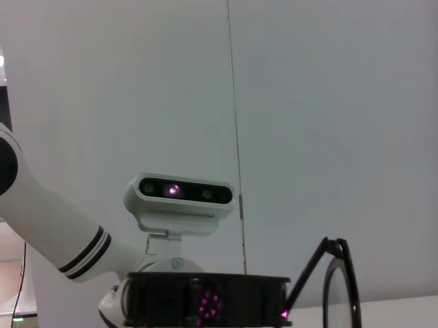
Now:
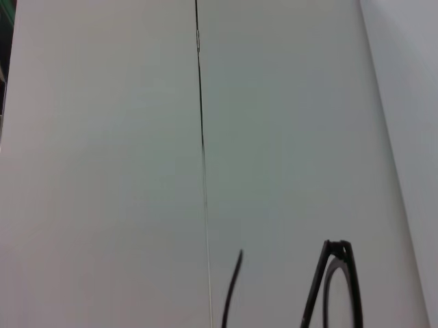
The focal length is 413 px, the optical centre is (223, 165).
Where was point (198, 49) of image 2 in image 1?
out of view
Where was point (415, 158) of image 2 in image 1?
out of view
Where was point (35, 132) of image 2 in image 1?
out of view
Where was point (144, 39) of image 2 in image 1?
out of view
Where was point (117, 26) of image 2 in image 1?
out of view
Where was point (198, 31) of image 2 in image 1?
out of view
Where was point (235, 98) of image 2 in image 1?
out of view
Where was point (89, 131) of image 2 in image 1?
out of view
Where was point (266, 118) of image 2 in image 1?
out of view
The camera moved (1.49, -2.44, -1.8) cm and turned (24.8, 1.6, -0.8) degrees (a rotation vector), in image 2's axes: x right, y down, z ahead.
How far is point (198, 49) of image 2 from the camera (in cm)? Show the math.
Same point in image 1: out of view, so can't triangulate
Depth by eye: about 71.8 cm
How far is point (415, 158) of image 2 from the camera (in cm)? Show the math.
Same point in image 1: out of view, so can't triangulate
Depth by eye: about 59.9 cm
